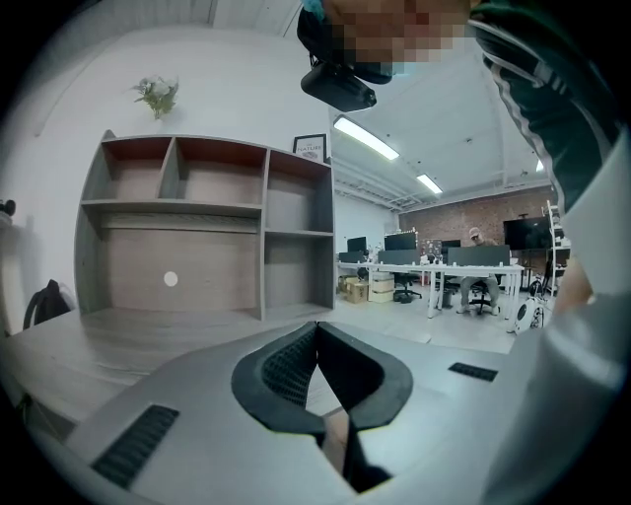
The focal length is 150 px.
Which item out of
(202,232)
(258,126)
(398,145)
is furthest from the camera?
(398,145)

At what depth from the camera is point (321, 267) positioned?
617 mm

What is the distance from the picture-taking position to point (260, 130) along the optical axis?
53.8 centimetres

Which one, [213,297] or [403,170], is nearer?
[213,297]

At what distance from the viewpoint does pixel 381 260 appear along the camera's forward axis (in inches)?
107.97

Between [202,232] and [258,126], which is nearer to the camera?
[202,232]

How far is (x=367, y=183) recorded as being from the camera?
3.849 m

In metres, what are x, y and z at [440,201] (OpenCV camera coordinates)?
(4.116, -1.596, 3.958)

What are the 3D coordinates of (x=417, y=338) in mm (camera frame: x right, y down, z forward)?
(249, 219, 291)

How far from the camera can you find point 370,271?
9.876ft

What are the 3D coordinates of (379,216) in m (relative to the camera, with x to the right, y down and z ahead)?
(2.183, -1.154, 4.852)

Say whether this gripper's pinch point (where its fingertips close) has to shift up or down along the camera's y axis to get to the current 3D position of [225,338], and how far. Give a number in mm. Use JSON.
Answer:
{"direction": "down", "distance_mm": 157}

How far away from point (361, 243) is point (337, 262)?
0.900 meters

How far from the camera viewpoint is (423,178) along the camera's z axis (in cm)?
264.1

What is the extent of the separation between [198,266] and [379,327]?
0.604 meters

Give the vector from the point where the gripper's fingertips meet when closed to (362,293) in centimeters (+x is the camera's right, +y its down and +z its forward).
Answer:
(96.0, 86.2, 285.2)

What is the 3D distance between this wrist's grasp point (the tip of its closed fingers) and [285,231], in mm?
378

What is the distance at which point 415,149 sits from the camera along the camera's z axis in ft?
7.529

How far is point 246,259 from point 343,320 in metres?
0.392

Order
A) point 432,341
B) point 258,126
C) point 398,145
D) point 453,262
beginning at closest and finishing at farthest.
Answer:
point 258,126 < point 432,341 < point 453,262 < point 398,145

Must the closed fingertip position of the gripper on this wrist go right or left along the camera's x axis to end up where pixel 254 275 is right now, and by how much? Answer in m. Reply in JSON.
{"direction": "left", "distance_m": 0.231}

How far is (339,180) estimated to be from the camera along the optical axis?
3768 mm

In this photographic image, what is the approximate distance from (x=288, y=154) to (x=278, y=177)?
0.123 meters

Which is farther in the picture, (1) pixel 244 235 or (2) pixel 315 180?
(2) pixel 315 180

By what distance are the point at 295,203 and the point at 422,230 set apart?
18.135ft

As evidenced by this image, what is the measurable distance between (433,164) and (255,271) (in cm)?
414.2

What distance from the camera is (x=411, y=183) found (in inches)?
140.43
